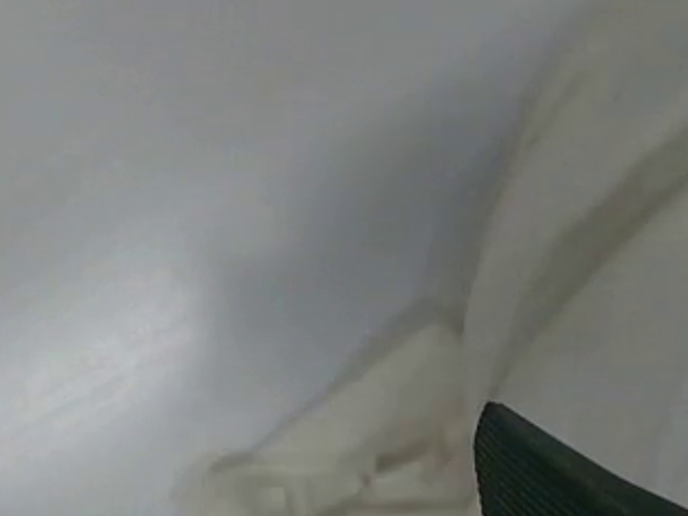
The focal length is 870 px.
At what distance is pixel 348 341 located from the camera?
357 mm

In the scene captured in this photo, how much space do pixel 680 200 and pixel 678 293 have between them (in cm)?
3.7

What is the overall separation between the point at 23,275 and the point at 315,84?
144 millimetres

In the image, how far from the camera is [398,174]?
356 millimetres

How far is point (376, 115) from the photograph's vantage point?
35.5 centimetres

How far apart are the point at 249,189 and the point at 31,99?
0.10 m

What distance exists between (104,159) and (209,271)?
63 millimetres

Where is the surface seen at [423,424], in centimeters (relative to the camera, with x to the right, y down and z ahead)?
(3.2, 6.9, 35.9)

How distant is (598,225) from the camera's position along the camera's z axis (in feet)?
1.18

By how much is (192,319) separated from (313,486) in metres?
0.09

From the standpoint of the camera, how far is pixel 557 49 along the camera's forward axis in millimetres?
357

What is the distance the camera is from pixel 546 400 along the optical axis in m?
0.36

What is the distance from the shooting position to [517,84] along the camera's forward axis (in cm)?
35.7

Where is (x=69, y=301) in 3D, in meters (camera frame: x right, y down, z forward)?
(-0.115, 0.018, 0.352)

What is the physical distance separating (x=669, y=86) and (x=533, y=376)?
126mm

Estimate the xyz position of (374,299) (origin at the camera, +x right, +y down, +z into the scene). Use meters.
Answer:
(0.012, 0.017, 0.357)

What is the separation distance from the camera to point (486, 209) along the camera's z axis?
14.08 inches

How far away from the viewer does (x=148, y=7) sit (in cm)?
35.1
